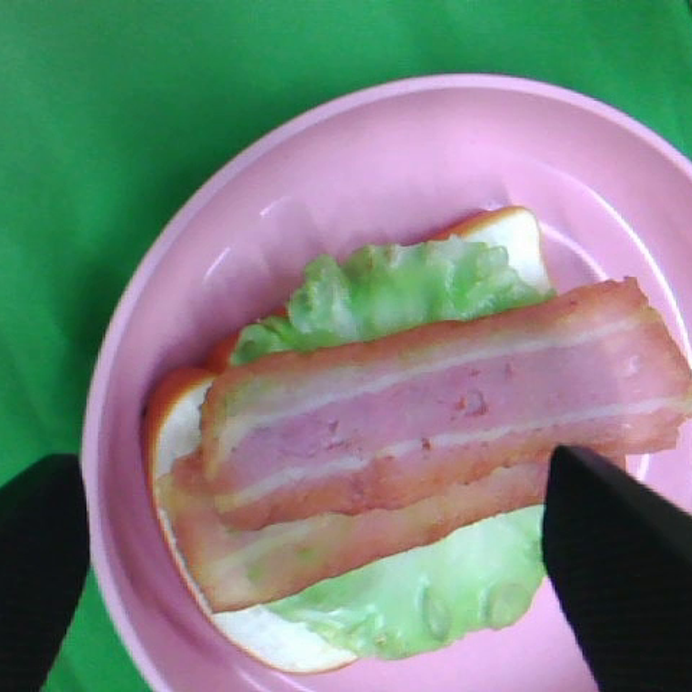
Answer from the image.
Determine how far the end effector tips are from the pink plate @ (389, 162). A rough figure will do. 12 cm.
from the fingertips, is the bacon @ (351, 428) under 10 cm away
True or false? True
